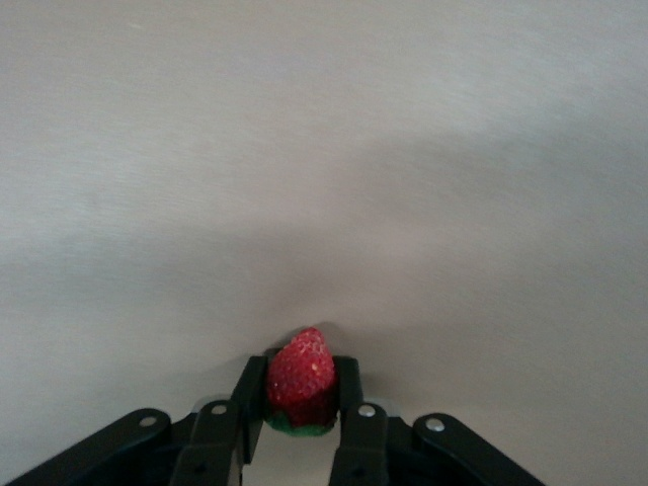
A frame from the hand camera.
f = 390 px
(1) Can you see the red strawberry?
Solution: yes
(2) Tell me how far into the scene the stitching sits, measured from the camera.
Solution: I can't see the stitching here.
